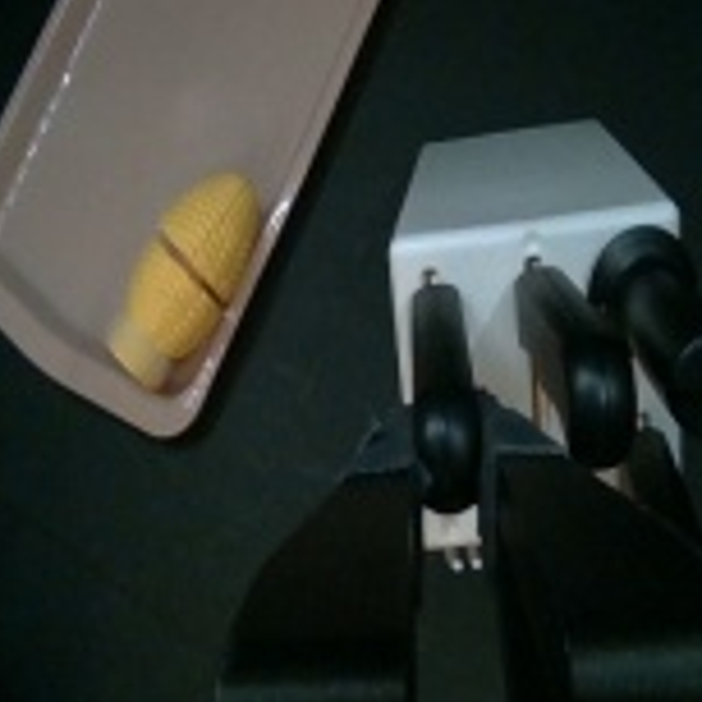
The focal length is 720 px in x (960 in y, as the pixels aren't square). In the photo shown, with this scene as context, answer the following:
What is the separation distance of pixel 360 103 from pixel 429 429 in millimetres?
233

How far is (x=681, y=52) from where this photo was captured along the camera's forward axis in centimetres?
30.0

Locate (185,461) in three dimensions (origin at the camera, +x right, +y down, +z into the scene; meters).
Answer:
(-0.071, 0.036, 0.320)

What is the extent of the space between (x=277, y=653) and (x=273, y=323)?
251 mm

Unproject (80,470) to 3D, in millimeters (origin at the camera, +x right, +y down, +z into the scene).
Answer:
(-121, 40, 332)

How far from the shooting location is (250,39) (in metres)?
0.351

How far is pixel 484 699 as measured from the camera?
273 mm

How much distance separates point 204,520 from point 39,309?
0.113 metres

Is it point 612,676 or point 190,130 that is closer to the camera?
point 612,676

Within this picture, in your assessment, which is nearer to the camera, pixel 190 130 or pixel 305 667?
pixel 305 667

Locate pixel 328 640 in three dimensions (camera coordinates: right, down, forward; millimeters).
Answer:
(-2, 23, 76)

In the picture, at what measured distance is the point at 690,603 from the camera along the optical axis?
0.248 ft

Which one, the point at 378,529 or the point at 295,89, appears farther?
the point at 295,89

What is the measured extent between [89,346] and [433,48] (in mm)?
187

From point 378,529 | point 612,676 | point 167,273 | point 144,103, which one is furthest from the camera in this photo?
point 144,103

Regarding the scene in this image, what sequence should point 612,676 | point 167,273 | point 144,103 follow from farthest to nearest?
point 144,103
point 167,273
point 612,676

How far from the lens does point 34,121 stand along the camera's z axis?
0.367 metres

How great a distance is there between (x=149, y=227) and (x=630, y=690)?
307 mm

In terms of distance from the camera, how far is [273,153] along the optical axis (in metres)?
0.335

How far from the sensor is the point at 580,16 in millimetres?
315

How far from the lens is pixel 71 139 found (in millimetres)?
365

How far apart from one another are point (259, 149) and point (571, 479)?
0.259 metres

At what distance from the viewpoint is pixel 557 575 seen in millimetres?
84
